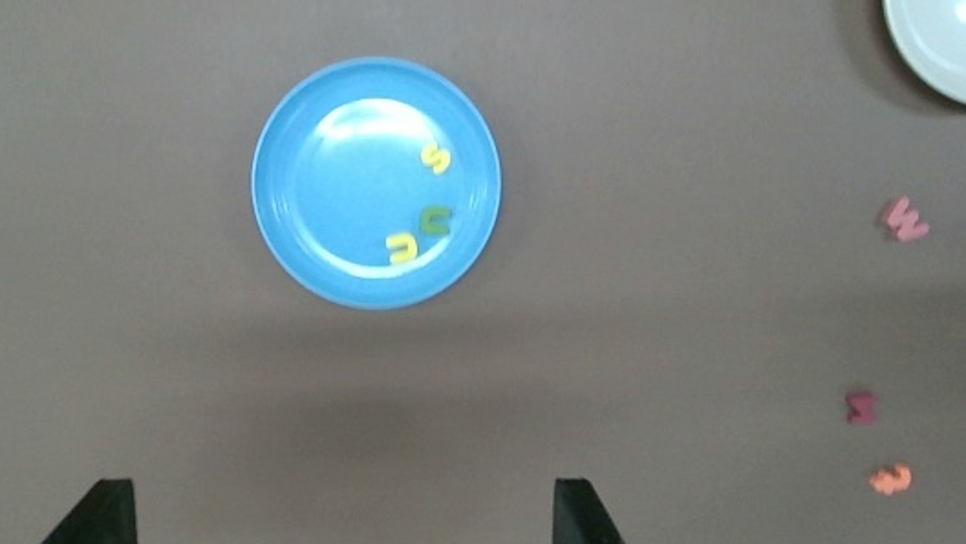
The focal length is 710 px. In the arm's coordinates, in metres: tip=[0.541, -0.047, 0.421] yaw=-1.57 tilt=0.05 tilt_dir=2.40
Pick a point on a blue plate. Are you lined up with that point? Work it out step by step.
Blue plate: pixel (375, 167)
Where the gripper would land: (398, 236)
Offset right in the picture ≈ -0.017 m
Offset up in the picture ≈ 0.056 m
Picture right, in the arm's axes = (cos(yaw), sin(yaw)) = (cos(-1.57), sin(-1.57)) = (0.001, -1.000)
Picture up, in the arm's axes = (-sin(yaw), cos(yaw)) = (1.000, 0.001)
Move = offset right * picture right + offset up * picture up = -0.017 * (0.001, -1.000) + 0.056 * (1.000, 0.001) = (0.056, 0.017) m
Target = tip + move = (0.541, -0.047) + (0.056, 0.017) = (0.597, -0.030) m
Distance to move = sqrt(0.056^2 + 0.017^2) = 0.059 m
Lined up (within 0.02 m)? 0.059 >= 0.02, so no
